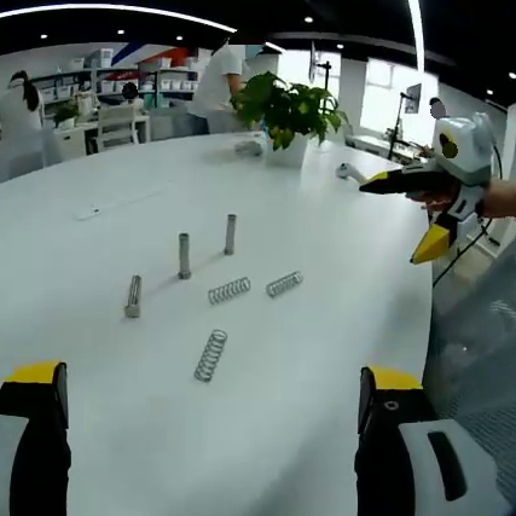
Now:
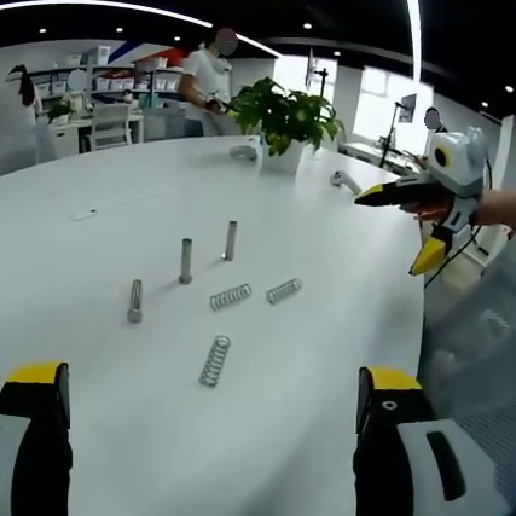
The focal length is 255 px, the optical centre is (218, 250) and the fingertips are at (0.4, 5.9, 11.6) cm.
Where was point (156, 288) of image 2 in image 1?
[155, 284]
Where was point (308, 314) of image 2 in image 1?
[310, 308]
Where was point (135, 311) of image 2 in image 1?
[133, 306]
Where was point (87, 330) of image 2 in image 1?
[84, 326]
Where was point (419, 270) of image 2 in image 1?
[422, 258]
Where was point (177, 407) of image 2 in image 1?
[170, 403]
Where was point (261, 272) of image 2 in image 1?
[262, 265]
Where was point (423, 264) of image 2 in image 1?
[425, 252]
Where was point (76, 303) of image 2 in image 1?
[74, 300]
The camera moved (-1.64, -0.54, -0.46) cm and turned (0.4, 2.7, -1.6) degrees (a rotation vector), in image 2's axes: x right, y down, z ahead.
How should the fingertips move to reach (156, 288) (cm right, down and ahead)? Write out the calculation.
Match in image 1: (155, 284)
Lens distortion: small
Corrected for the turn = (155, 284) rotated by (-0.4, -2.7, 1.6) degrees = (141, 284)
Shift in x = 141 - 156 = -15 px
Pixels from centre = 141 - 218 = -77 px
Depth = (focal length * move right - pixels from centre * move ahead) / shift = (255 * (-1.64) - (-77) * (-0.46)) / (-15) = (-418.2 - 35.42) / (-15) = -453.62 / (-15) = 30.2 cm
Right of the camera ≈ -7.6 cm
Down from the camera ≈ 4.7 cm
Offset = (right, down, depth) - fingertips = (-7.6, 4.7, 30.2) - (0.4, 5.9, 11.6) = (-8.0, -1.2, 18.6) cm
Between the fingers? no
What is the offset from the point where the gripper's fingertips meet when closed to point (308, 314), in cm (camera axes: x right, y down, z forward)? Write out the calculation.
Match in image 1: (310, 308)
Lens distortion: small
Corrected for the turn = (310, 308) rotated by (-0.4, -2.7, 1.6) degrees = (295, 311)
Shift in x = 295 - 308 = -13 px
Pixels from centre = 295 - 218 = 77 px
Depth = (focal length * move right - pixels from centre * move ahead) / shift = (255 * (-1.64) - 77 * (-0.46)) / (-13) = (-418.2 - (-35.42)) / (-13) = -382.78 / (-13) = 29.4 cm
Right of the camera ≈ 11.1 cm
Down from the camera ≈ 7.9 cm
Offset = (right, down, depth) - fingertips = (11.1, 7.9, 29.4) - (0.4, 5.9, 11.6) = (10.7, 2.0, 17.8) cm
Between the fingers? no
